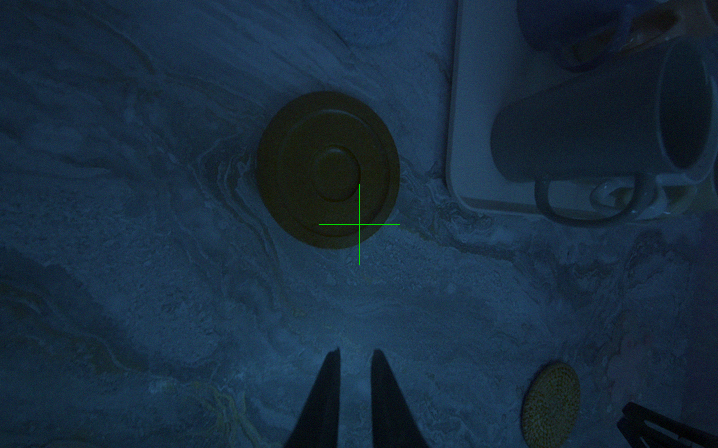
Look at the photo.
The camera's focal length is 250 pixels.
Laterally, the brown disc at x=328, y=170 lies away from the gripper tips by 1.9 cm left.
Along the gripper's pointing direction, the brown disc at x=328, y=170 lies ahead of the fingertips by 12.6 cm.
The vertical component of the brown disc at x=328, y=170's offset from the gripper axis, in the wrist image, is 3.3 cm up.
